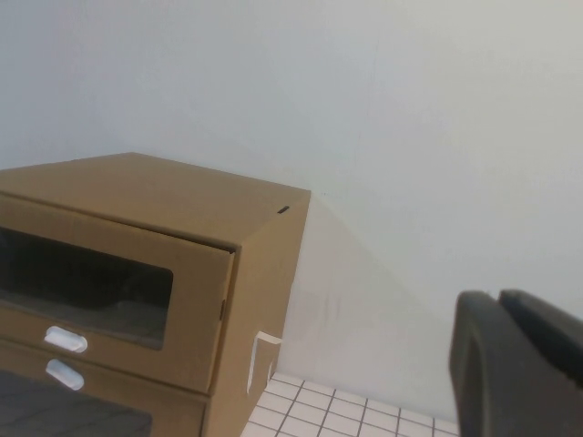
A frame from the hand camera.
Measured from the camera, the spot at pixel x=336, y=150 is 734 millimetres away.
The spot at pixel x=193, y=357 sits 426 millimetres from the camera.
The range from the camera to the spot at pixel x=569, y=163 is 672 millimetres.
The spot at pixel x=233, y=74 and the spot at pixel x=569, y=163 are 440 millimetres apart.
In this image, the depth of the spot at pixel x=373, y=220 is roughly 740 millimetres.
